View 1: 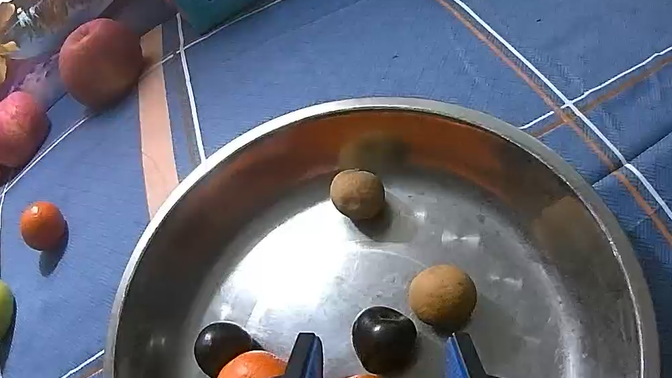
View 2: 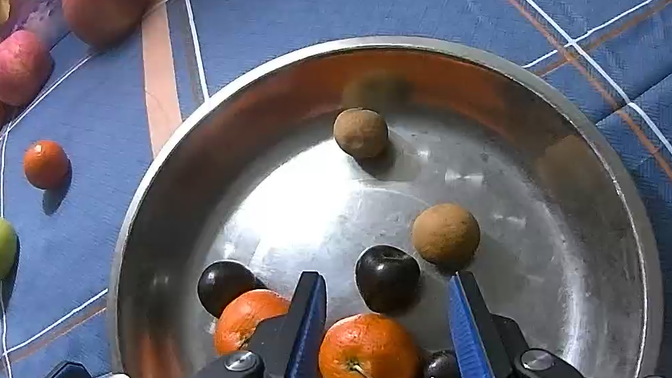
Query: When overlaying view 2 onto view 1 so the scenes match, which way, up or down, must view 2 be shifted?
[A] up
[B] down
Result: B
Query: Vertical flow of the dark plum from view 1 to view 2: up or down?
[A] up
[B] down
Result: A
